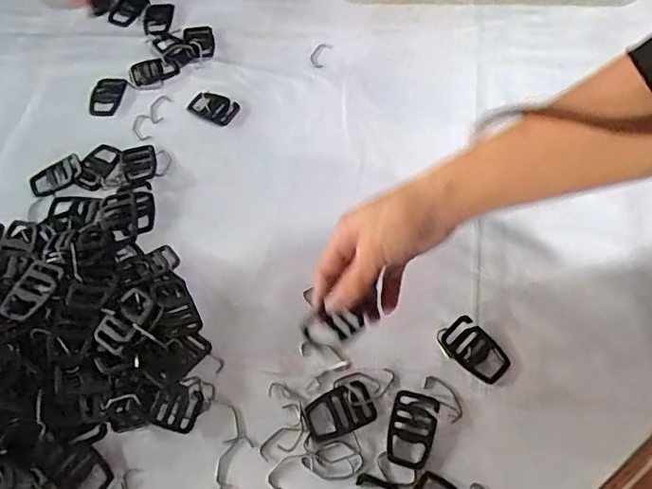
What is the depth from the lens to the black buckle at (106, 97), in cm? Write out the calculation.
Edge pixels: (89, 113), (127, 81)
Physical span parallel to the image plane ≈ 5.5 cm
Span in pixels = sqrt((127 - 89)^2 + (113 - 81)^2) = 50 px
Focal length ≈ 540 px
Depth = focal length * physical span / span in pixels = 540 * 5.5 / 50 = 59.4 cm
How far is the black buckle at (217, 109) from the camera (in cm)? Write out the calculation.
Edge pixels: (192, 99), (235, 116)
Physical span parallel to the image plane ≈ 5.1 cm
Span in pixels = sqrt((235 - 192)^2 + (116 - 99)^2) = 46 px
Depth = focal length * physical span / span in pixels = 540 * 5.1 / 46 = 59.9 cm
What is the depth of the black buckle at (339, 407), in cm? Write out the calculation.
Edge pixels: (306, 426), (371, 397)
Physical span parallel to the image plane ≈ 5.7 cm
Span in pixels = sqrt((371 - 306)^2 + (426 - 397)^2) = 71 px
Depth = focal length * physical span / span in pixels = 540 * 5.7 / 71 = 43.4 cm
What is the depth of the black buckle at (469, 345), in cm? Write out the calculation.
Edge pixels: (444, 327), (499, 380)
Physical span parallel to the image plane ≈ 6.3 cm
Span in pixels = sqrt((499 - 444)^2 + (380 - 327)^2) = 76 px
Depth = focal length * physical span / span in pixels = 540 * 6.3 / 76 = 44.8 cm
